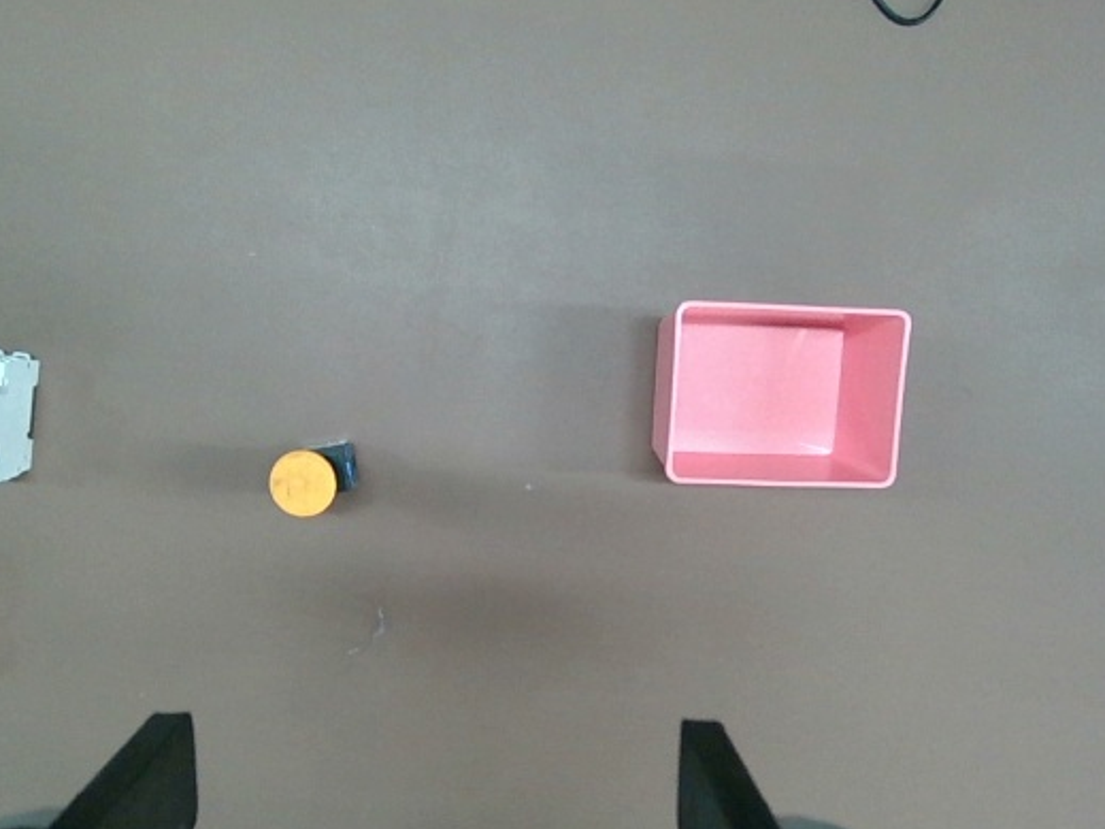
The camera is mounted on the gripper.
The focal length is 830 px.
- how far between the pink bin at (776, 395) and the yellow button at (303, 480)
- 321 mm.
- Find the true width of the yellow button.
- 40 mm.
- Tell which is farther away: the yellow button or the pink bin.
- The pink bin.
